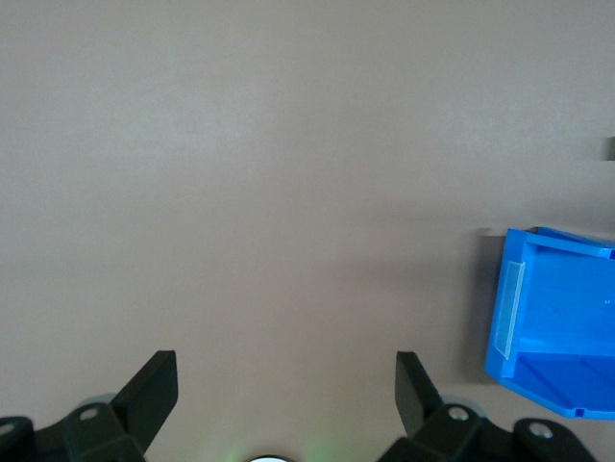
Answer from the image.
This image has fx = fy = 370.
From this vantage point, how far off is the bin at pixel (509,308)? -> around 57.2 cm
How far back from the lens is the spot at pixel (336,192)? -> around 59.8 cm
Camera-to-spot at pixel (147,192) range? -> around 60.3 cm
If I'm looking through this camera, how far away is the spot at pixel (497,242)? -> around 60.9 cm
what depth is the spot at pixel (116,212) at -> around 61.0 cm
